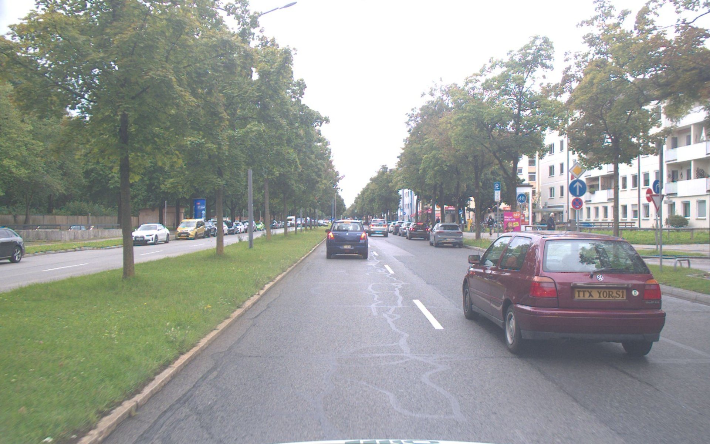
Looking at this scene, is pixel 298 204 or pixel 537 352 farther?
pixel 298 204

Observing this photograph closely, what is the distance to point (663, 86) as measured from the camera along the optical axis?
45.6 ft

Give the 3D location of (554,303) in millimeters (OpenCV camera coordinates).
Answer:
(1963, 824, 6069)

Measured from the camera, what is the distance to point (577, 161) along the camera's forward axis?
20833 millimetres

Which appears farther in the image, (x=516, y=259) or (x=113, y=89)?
(x=113, y=89)

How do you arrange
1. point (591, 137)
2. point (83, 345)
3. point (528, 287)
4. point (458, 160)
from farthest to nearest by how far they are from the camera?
point (458, 160)
point (591, 137)
point (528, 287)
point (83, 345)

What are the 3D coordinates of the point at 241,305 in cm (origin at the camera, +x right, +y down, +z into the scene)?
(-195, 136, 972)

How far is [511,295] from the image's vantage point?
23.0 ft

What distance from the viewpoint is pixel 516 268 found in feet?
23.8

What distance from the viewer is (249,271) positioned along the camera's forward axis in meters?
14.4

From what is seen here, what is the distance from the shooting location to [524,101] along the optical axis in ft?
102

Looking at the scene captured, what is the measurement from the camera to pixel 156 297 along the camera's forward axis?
400 inches

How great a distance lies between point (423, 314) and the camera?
9.77 meters

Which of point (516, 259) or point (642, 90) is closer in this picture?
point (516, 259)

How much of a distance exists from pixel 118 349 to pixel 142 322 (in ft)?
5.47

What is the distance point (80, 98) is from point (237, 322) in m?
5.32

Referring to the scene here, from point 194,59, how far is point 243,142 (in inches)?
270

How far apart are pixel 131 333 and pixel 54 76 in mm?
5074

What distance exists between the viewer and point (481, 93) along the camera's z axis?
30.7m

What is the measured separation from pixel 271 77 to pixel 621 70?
9601 millimetres

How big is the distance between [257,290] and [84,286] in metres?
3.31

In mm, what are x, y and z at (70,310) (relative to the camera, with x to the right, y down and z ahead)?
(-4216, 1272, 8673)

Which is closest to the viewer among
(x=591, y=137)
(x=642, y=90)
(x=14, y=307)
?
(x=14, y=307)
